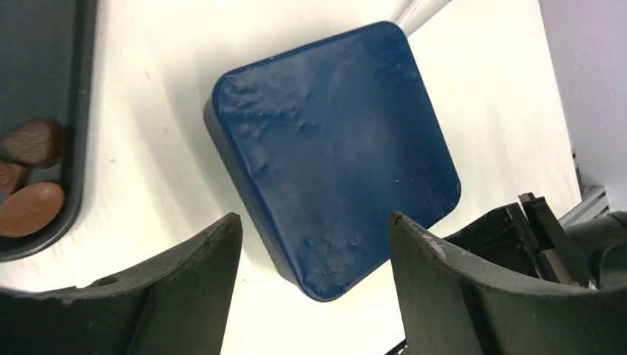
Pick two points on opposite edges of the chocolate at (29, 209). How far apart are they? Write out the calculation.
Actual size ≈ 2.6 cm
Endpoints: (20, 190), (39, 229)
Size in pixels = sqrt((39 - 20)^2 + (229 - 190)^2) = 43 px
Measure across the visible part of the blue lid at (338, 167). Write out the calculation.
Actual size ≈ 18.2 cm
Endpoints: (294, 49), (376, 267)
Size in pixels = sqrt((376 - 294)^2 + (267 - 49)^2) = 233 px
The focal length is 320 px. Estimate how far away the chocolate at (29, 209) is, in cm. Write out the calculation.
Distance = focal length * actual size / size in pixels = 320 * 2.6 / 43 = 19.3 cm
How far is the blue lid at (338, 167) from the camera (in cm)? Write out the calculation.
Distance = focal length * actual size / size in pixels = 320 * 18.2 / 233 = 25.0 cm
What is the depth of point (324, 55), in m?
0.248
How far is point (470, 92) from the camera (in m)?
0.433
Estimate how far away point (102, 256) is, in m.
0.225
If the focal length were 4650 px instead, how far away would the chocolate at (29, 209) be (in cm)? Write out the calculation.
Distance = focal length * actual size / size in pixels = 4650 * 2.6 / 43 = 281.2 cm
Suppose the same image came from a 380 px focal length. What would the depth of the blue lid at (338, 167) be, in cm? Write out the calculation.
Distance = focal length * actual size / size in pixels = 380 * 18.2 / 233 = 29.7 cm
